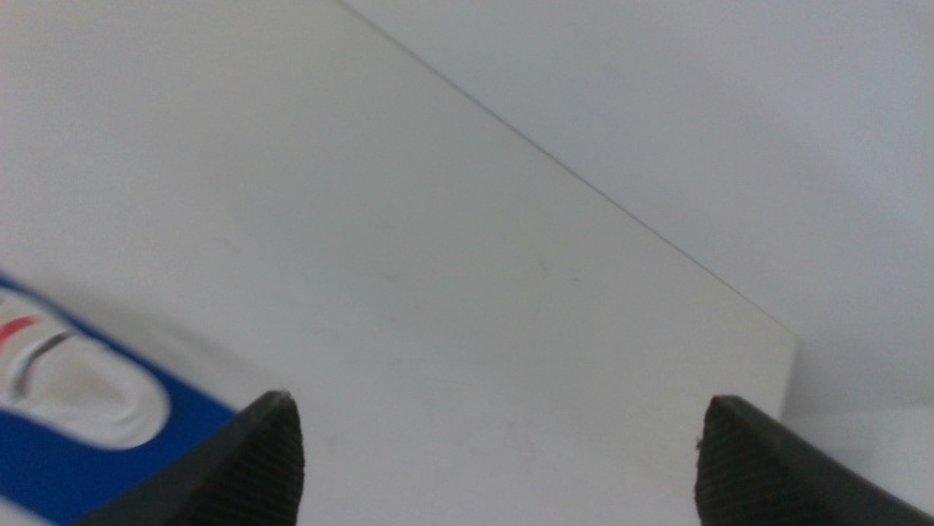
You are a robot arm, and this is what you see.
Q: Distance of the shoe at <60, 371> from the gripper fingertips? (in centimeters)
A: 33.6 centimetres
